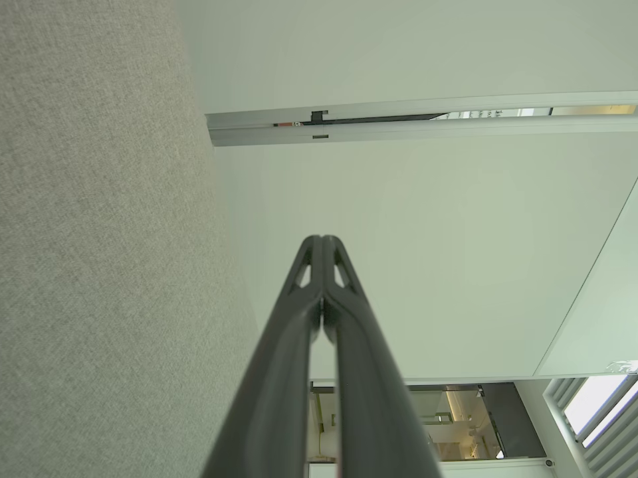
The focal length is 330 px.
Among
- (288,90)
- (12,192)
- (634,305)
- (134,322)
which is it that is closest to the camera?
(12,192)

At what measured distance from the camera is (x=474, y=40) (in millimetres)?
586

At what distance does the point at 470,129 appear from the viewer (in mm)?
685

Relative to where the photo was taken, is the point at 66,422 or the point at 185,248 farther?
the point at 185,248

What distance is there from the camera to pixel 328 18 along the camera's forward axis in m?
0.58

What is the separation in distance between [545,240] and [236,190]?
2.619ft

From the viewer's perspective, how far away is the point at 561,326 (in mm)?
1016

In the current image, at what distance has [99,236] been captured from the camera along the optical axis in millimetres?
196

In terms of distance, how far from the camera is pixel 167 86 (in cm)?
27.8

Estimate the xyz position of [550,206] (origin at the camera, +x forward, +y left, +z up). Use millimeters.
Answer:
(775, -556, 80)

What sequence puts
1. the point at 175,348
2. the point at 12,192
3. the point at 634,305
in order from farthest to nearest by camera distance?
the point at 634,305
the point at 175,348
the point at 12,192

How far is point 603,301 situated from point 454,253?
1.618ft

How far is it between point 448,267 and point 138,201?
0.84 meters

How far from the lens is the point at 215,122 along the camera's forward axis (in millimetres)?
709

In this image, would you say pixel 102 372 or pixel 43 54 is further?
pixel 102 372

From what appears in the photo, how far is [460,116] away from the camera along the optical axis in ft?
2.21

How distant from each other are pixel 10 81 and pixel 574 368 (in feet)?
5.00

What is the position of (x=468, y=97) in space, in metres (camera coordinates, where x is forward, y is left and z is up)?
(0.649, -0.304, 0.289)

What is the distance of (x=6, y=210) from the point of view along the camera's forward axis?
0.456ft

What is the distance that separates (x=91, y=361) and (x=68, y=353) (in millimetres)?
19

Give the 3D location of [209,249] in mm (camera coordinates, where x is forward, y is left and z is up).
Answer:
(358, 121, -11)

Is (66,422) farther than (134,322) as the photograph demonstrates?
No

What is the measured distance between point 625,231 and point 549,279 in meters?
0.21
